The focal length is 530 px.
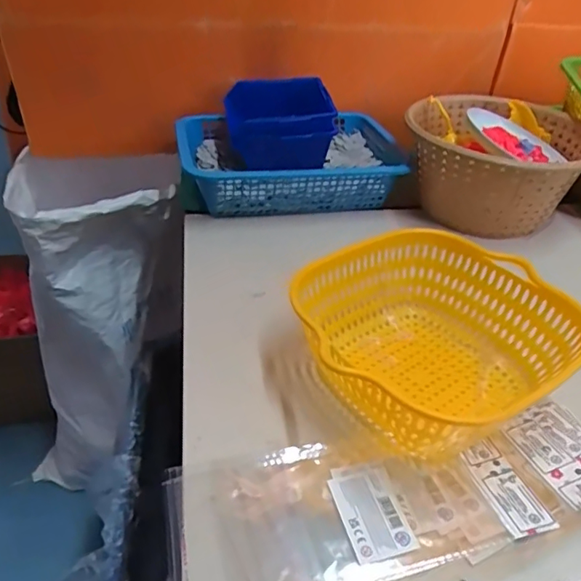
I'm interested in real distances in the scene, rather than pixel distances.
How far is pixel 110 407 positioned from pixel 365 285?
63.4cm

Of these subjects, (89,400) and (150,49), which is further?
(89,400)

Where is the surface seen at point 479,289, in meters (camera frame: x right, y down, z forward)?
(0.172, -0.001, 0.481)

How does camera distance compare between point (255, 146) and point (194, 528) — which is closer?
point (194, 528)

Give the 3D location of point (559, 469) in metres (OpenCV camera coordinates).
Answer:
(0.187, 0.125, 0.369)

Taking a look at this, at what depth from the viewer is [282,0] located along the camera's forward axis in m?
0.830

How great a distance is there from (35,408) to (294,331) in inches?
37.50

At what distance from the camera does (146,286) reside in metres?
0.898

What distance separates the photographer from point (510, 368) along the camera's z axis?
0.456m

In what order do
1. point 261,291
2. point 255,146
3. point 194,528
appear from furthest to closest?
1. point 255,146
2. point 261,291
3. point 194,528

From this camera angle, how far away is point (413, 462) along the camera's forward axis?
383 millimetres

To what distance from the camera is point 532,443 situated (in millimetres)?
392

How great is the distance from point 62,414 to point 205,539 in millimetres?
819

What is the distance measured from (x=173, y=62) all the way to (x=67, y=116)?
201 millimetres

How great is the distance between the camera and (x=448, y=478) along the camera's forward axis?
375 millimetres

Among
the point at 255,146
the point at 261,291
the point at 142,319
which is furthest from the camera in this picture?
the point at 142,319

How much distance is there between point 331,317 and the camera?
0.469m

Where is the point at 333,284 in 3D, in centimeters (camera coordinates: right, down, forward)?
(3.7, -0.5, 45.9)

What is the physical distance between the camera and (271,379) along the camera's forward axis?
44.1 cm

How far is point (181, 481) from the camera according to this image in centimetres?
36.3

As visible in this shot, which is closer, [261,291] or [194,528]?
[194,528]

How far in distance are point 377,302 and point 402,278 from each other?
3.4 centimetres

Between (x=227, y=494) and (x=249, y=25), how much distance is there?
69.5cm
